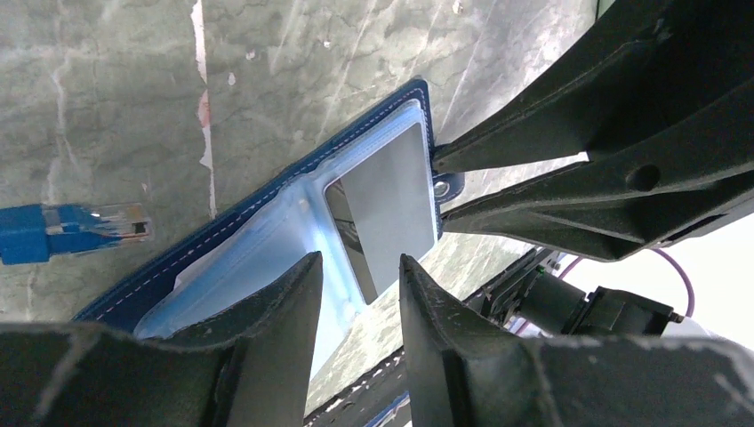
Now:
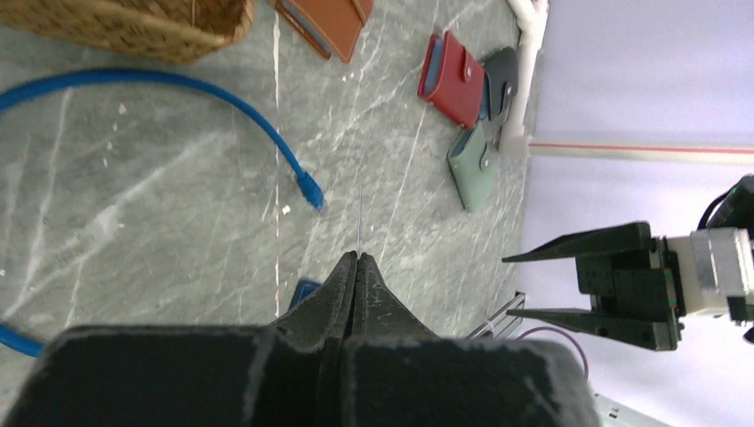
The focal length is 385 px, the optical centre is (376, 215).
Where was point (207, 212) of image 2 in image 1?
out of view
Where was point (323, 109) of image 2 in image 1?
out of view
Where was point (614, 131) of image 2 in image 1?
out of view
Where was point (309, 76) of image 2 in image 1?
out of view
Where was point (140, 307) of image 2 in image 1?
out of view
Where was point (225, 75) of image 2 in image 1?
out of view
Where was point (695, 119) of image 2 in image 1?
out of view
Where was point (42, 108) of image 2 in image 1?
out of view
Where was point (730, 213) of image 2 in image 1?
out of view
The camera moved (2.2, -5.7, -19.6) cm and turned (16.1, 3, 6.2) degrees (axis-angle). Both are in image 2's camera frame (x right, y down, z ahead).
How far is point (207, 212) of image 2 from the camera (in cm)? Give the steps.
Match in image 1: out of view, so can't triangulate
Depth: about 25.1 cm
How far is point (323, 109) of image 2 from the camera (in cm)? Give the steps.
Match in image 1: out of view, so can't triangulate
Depth: about 31.3 cm
